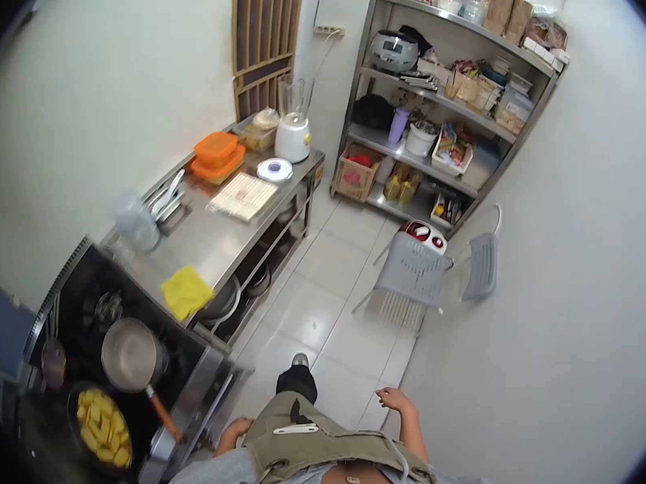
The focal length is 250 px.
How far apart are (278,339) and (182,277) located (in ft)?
2.677

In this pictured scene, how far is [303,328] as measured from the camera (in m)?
1.428

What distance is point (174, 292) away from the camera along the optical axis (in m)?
0.675

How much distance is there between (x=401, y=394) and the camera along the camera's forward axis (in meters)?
0.531

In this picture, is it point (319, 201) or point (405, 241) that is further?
point (319, 201)

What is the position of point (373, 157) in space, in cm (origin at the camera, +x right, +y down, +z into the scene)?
(35.3, -59.9, 165.2)

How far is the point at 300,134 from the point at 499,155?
3.877 ft

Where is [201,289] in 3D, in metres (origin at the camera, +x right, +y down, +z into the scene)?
(-0.373, 0.147, 0.686)

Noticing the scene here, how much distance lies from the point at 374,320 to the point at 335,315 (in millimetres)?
253

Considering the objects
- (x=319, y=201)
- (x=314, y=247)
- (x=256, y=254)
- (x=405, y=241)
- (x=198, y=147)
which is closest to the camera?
(x=198, y=147)

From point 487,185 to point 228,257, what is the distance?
4.877 feet

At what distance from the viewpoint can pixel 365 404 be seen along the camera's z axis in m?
1.155

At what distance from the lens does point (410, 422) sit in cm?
42.8

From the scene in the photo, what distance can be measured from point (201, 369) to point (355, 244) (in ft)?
4.529

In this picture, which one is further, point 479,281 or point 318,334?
point 318,334

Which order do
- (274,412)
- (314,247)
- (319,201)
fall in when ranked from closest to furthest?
(274,412) < (314,247) < (319,201)

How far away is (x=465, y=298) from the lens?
944mm

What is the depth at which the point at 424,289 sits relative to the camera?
1.166 metres

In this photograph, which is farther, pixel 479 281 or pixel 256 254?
pixel 256 254

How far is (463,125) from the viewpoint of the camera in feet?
4.099

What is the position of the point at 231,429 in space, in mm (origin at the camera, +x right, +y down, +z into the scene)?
(-240, 484, 470)

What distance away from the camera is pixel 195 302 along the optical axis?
67.3 centimetres

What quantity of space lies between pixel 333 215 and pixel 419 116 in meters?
0.990
